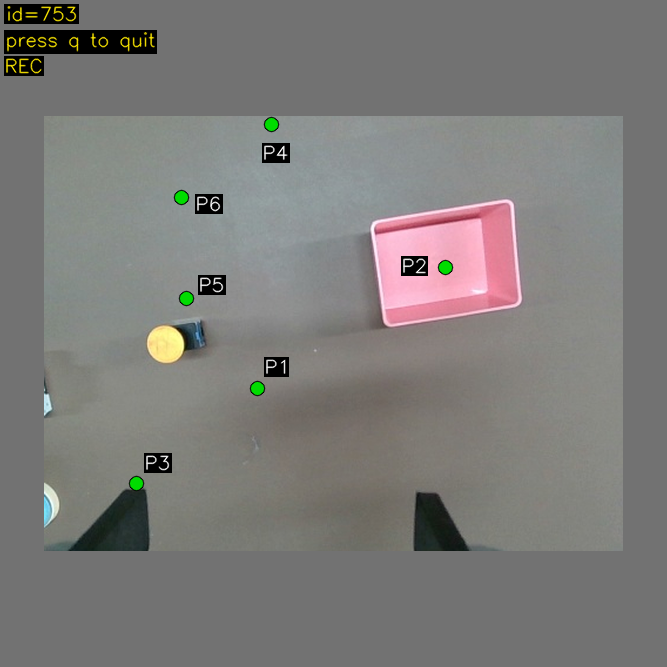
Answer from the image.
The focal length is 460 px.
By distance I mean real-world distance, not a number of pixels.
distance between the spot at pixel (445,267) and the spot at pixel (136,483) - 46.2 cm
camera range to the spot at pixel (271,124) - 50.0 cm
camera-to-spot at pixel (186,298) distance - 52.5 cm
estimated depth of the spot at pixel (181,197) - 50.8 cm
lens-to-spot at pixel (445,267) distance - 53.2 cm
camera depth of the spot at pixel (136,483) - 55.8 cm
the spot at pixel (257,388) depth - 54.6 cm
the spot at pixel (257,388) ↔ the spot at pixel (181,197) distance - 23.6 cm
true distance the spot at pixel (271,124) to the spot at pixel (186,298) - 21.7 cm
